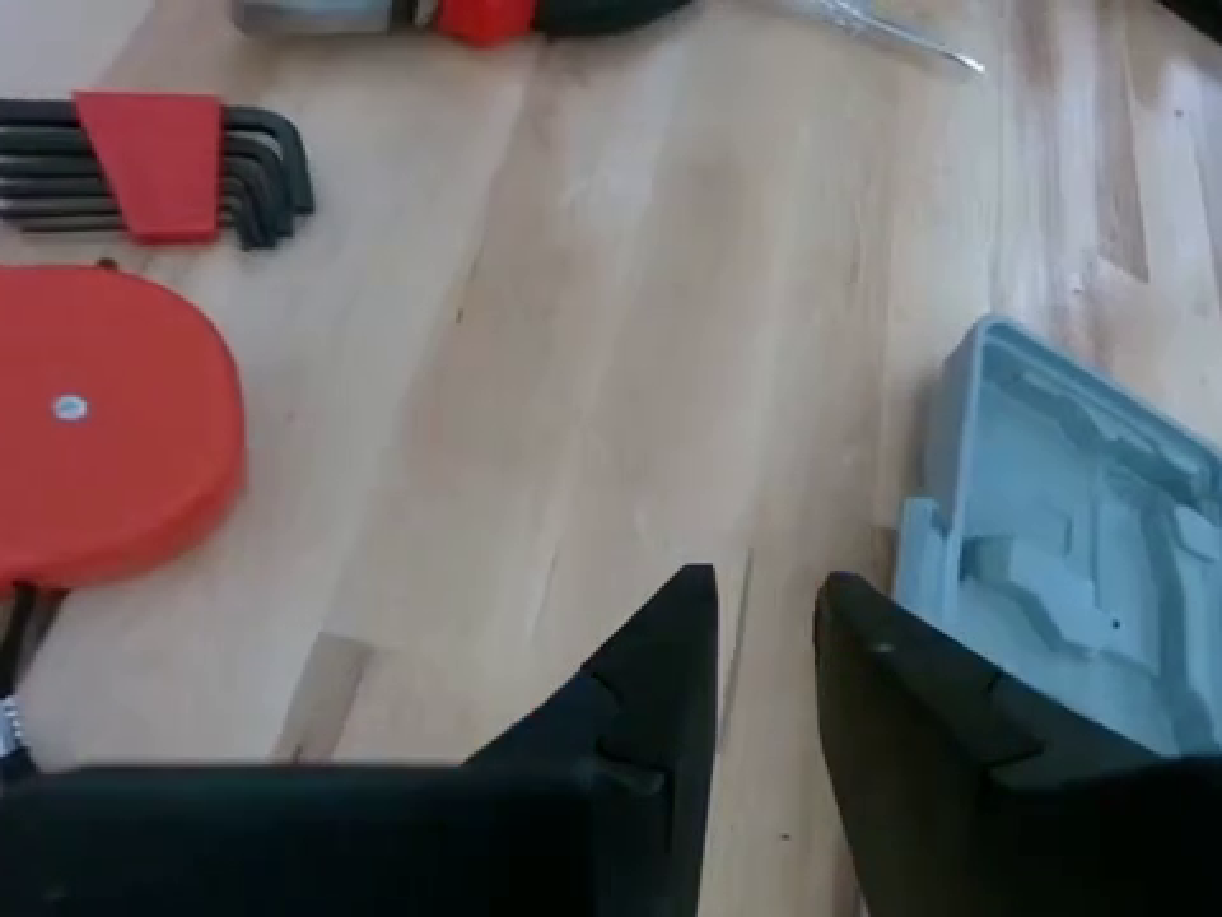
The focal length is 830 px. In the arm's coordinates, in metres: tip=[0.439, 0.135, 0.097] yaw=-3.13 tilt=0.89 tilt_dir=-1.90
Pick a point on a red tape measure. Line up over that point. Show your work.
Red tape measure: pixel (47, 434)
Where the gripper would land: (592, 724)
Error right in the image ≈ -0.109 m
Error up in the image ≈ 0.037 m
Image right, in the arm's axes = (cos(yaw), sin(yaw)) = (cos(-3.13), sin(-3.13)) = (-1.000, -0.012)
Image up, in the arm's axes = (-sin(yaw), cos(yaw)) = (0.012, -1.000)
Move = error right · image right + error up · image up = -0.109 · (-1.000, -0.012) + 0.037 · (0.012, -1.000) = (0.109, -0.036) m
Goal = tip + move = (0.439, 0.135) + (0.109, -0.036) = (0.548, 0.099) m
Length of the move = √(0.109² + (-0.036)²) = 0.115 m
Lined up before moving (within 0.02 m)? 0.115 ≥ 0.02, so no
